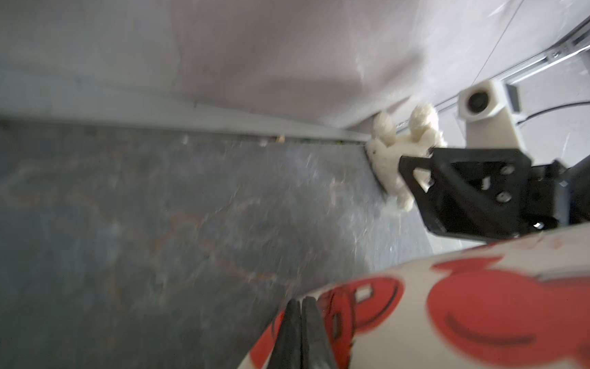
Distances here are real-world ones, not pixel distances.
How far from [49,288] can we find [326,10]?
163 mm

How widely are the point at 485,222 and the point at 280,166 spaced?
15.6 centimetres

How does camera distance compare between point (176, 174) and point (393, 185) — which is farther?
point (393, 185)

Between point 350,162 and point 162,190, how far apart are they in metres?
0.264

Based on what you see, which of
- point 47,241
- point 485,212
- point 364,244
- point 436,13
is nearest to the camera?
point 47,241

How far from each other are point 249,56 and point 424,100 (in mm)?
452

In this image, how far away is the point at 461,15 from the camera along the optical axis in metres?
0.198

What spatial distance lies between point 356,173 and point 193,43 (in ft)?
0.849

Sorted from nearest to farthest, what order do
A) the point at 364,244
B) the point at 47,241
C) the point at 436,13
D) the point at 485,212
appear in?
the point at 47,241 < the point at 485,212 < the point at 436,13 < the point at 364,244

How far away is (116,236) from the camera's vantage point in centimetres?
8.7

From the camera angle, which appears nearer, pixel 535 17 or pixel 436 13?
pixel 436 13

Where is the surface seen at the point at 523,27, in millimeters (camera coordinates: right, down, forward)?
(308, -197, 295)

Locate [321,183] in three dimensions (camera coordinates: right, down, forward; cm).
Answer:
(2.7, -0.2, 23.2)

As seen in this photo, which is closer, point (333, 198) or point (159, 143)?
point (159, 143)

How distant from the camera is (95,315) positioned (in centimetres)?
7.6

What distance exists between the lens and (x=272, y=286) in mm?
137

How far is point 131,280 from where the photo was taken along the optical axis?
0.086 metres

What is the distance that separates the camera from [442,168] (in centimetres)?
16.2

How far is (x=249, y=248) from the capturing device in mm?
133

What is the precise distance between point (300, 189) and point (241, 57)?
0.336 ft

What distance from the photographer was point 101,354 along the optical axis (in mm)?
74

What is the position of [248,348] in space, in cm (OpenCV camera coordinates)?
(-2.2, 7.4, 11.2)

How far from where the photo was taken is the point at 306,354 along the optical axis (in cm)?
6.5
